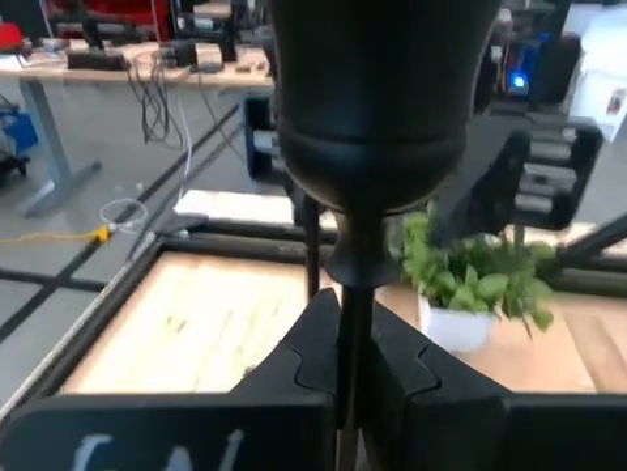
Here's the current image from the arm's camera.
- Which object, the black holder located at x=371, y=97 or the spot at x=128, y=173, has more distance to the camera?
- Farther: the spot at x=128, y=173
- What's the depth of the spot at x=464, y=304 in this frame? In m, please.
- Approximately 0.375 m.
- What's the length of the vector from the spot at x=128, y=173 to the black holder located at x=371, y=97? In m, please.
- I get 3.074 m.
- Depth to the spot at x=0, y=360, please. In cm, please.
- I'd say 151.0 cm.
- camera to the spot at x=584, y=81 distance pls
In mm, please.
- Maybe 3192 mm.
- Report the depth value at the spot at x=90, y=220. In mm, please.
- It's roughly 2338 mm from the lens.
